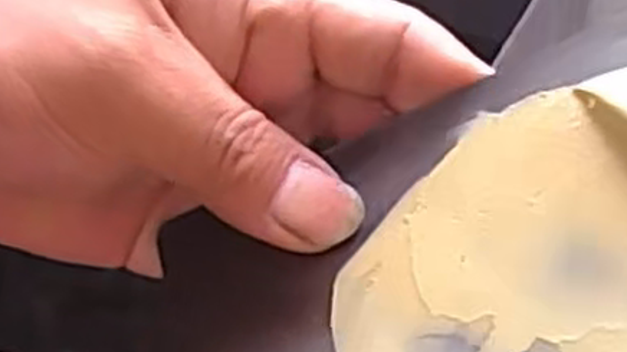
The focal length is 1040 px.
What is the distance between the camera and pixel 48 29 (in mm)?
207

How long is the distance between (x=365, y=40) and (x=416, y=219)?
4.0cm

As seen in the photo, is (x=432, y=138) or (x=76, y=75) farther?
(x=432, y=138)

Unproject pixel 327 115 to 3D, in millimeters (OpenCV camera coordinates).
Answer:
(3, -14, 247)

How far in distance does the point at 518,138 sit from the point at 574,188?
1.7 centimetres

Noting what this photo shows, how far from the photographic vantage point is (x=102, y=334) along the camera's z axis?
393 millimetres

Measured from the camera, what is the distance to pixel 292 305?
22.6 centimetres

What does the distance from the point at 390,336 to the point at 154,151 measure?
61 mm

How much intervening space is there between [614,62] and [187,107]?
0.088 meters

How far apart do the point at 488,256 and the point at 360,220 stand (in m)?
0.030

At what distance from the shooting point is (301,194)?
0.222m

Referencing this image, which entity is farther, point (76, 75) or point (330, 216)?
point (330, 216)

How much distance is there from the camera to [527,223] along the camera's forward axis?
210 mm

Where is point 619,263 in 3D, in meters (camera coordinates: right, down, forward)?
(0.060, 0.017, 0.198)

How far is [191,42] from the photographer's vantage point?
0.721 feet

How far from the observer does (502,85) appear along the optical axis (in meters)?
0.222

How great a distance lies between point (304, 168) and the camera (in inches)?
8.86

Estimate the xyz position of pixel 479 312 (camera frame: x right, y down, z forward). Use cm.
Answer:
(3.4, 2.8, 20.8)

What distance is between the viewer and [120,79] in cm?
20.4
